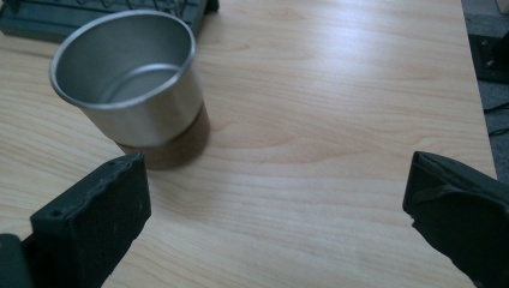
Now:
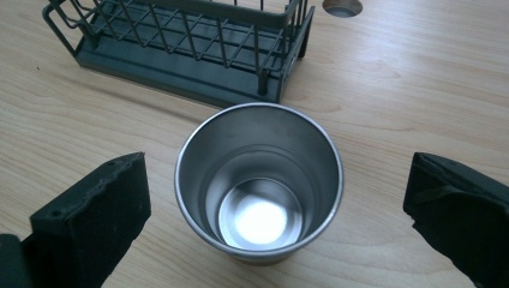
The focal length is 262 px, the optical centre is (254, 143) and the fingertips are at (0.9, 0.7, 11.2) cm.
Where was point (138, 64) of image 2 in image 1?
[59, 24]
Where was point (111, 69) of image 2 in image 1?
[34, 31]
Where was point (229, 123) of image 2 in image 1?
[115, 35]
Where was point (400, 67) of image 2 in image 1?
[305, 11]
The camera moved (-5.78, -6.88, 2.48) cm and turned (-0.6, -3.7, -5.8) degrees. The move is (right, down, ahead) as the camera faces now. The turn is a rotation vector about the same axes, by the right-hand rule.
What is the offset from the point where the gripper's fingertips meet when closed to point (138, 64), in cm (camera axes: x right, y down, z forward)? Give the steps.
In image 1: (59, 24)
Lens distortion: small
Corrected for the turn = (59, 24) rotated by (0.6, 3.7, 5.8) degrees = (96, 8)
Disparity in y = 8 - 64 = -56 px
Pixels from centre = 8 - 143 = -135 px
Depth = (focal length * move down - pixels from centre * move ahead) / disparity = (262 * (-6.88) - (-135) * 2.48) / (-56) = (-1802.56 - (-334.8)) / (-56) = -1467.76 / (-56) = 26.2 cm
Right of the camera = (x - centre x) * depth / focal length = (138 - 254) * 26.2 / 262 = -11.6 cm
Down from the camera = (y - centre y) * depth / focal length = (64 - 143) * 26.2 / 262 = -7.9 cm
From the fingertips = (right, down, depth) - fingertips = (-11.6, -7.9, 26.2) - (0.9, 0.7, 11.2) = (-12.5, -8.6, 15.0) cm
Is that point where the fingertips would close? no
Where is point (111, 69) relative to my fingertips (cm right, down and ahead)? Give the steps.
In image 1: (34, 31)
Lens distortion: small
Corrected for the turn = (34, 31) rotated by (0.6, 3.7, 5.8) degrees = (72, 13)
Disparity in y = 13 - 69 = -56 px
Pixels from centre = 13 - 143 = -130 px
Depth = (focal length * move down - pixels from centre * move ahead) / disparity = (262 * (-6.88) - (-130) * 2.48) / (-56) = (-1802.56 - (-322.4)) / (-56) = -1480.16 / (-56) = 26.4 cm
Right of the camera: about -14.5 cm
Down from the camera: about -7.6 cm
From the fingertips = (right, down, depth) - fingertips = (-14.5, -7.6, 26.4) - (0.9, 0.7, 11.2) = (-15.4, -8.3, 15.2) cm
Is that point where the fingertips would close? no
